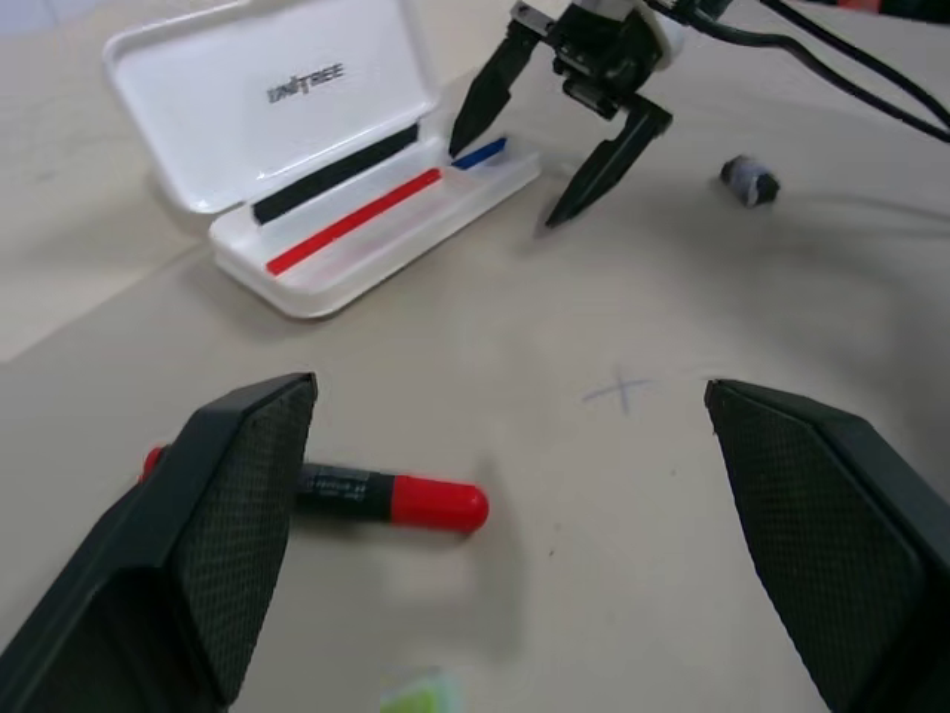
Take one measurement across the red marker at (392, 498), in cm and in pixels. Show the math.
Real span ≈ 1.6 cm
Endpoints: (390, 521), (395, 474)
Apparent span = sqrt((395 - 390)^2 + (521 - 474)^2) = 47 px
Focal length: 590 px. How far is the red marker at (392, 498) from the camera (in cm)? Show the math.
Depth = focal length * real span / apparent span = 590 * 1.6 / 47 = 20.1 cm
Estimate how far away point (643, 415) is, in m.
0.232
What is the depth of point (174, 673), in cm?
6.2
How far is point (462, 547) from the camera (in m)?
0.200
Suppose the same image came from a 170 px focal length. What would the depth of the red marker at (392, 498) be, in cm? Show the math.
Depth = focal length * real span / apparent span = 170 * 1.6 / 47 = 5.8 cm
